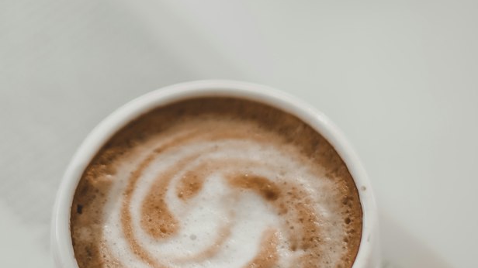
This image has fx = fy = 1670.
Q1. How far into the scene is the mug rim seen at (167, 100), counting from the camera?
A1. About 48.0 cm.

